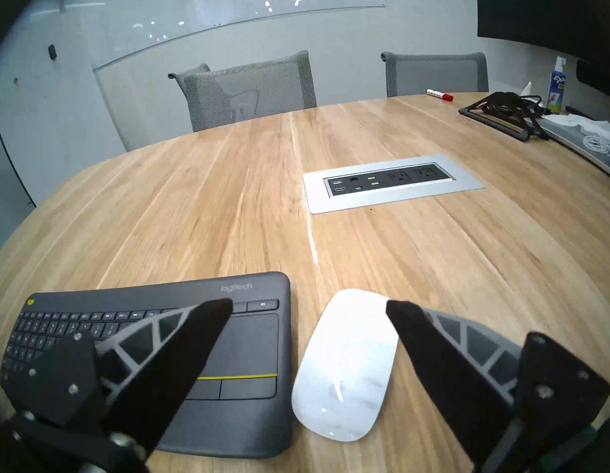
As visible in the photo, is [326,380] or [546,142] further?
[546,142]

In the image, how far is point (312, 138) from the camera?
55.0 cm

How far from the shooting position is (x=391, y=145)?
46.6 centimetres

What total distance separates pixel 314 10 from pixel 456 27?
1.385 meters

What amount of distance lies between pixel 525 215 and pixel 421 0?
2.723 meters

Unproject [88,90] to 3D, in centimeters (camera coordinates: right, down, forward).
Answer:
(-192.2, -129.1, 174.3)

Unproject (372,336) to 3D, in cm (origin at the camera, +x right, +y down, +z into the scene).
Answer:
(4.7, 7.0, 16.7)

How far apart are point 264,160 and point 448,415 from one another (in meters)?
0.483

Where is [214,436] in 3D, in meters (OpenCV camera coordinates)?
(-0.056, 0.124, 0.134)

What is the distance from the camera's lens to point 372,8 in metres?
1.847

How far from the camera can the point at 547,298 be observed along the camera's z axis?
0.581ft

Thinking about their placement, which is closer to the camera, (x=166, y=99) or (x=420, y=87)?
(x=420, y=87)

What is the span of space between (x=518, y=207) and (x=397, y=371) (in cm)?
26.9

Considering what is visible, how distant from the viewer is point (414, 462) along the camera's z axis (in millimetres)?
117

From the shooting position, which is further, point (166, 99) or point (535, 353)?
point (166, 99)

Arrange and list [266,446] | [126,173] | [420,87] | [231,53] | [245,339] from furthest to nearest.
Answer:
[231,53] > [420,87] > [126,173] > [245,339] > [266,446]

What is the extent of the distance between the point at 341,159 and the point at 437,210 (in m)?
0.209

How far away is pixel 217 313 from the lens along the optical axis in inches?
3.91

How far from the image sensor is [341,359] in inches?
6.22

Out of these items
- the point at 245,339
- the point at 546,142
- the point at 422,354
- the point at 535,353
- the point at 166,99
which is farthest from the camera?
the point at 166,99

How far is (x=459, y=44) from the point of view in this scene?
202.2 cm

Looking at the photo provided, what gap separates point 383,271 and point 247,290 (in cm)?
12.7

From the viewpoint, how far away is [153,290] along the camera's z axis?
0.224 metres
